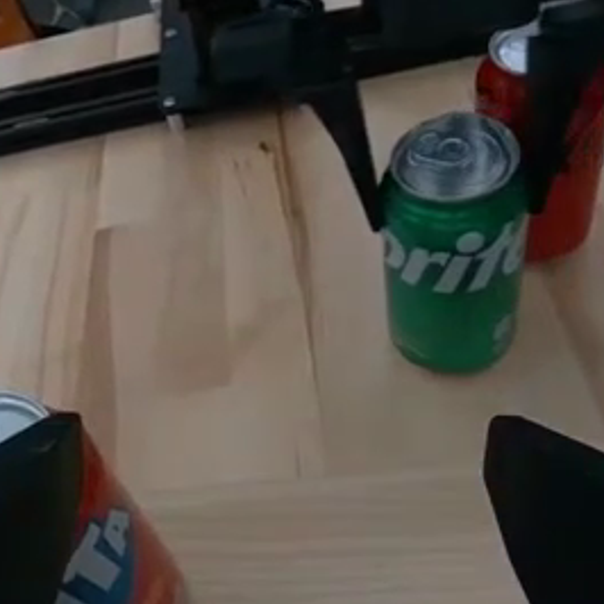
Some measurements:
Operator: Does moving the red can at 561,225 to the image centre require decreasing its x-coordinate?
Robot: yes
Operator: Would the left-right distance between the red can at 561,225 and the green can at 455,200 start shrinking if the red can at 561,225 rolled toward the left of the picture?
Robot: yes
